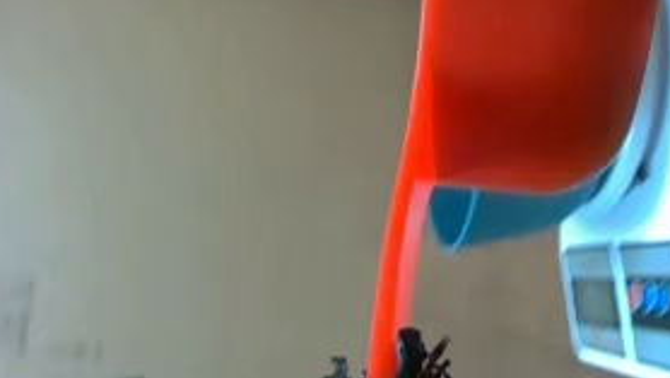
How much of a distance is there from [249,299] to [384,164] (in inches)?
11.01

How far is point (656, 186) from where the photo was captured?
1.072ft

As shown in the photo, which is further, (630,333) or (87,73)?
(87,73)

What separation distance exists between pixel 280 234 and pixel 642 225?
2.819 feet

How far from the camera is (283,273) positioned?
3.861 feet

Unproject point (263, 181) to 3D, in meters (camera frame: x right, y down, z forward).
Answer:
(-0.100, -0.012, 1.164)

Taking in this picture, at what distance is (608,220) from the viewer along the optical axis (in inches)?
14.86

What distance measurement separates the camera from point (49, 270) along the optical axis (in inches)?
45.91

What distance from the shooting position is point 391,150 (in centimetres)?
117.6

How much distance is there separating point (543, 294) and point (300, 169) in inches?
26.00

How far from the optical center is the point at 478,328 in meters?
0.73

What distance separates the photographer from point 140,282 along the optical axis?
3.843 feet

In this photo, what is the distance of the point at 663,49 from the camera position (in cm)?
31.1

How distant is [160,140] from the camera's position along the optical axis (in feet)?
3.77

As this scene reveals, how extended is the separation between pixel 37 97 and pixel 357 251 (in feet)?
1.66

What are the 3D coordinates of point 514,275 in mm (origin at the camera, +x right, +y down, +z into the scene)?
(144, 69, 619)

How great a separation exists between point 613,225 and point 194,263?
87.2 cm

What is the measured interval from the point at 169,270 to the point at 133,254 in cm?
5.7

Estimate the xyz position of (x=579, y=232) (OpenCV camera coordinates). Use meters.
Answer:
(0.132, 0.023, 0.415)

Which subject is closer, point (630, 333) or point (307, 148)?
point (630, 333)
